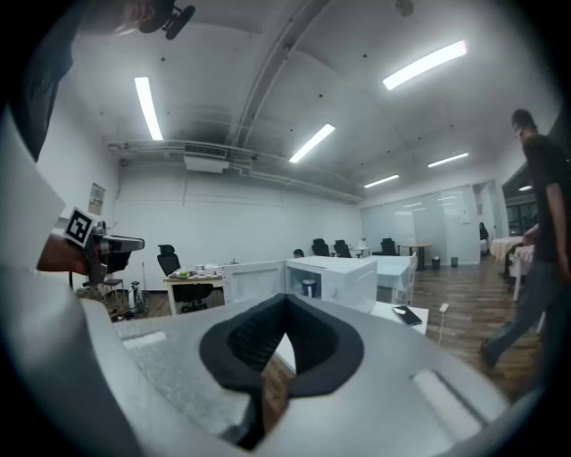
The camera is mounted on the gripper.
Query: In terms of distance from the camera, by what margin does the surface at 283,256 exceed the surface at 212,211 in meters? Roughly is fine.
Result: 0.8
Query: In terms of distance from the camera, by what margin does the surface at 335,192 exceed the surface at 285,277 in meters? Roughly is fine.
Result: 3.7
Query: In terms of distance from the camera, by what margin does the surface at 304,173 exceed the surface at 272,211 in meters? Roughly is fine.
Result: 0.6
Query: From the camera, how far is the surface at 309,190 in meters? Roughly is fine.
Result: 4.5
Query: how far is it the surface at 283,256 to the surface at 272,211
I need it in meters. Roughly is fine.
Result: 1.4
